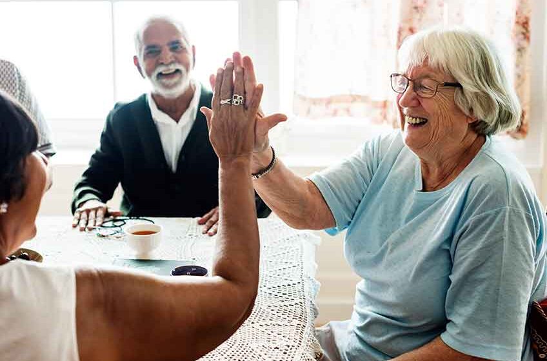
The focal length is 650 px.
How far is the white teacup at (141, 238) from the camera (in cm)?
170.8
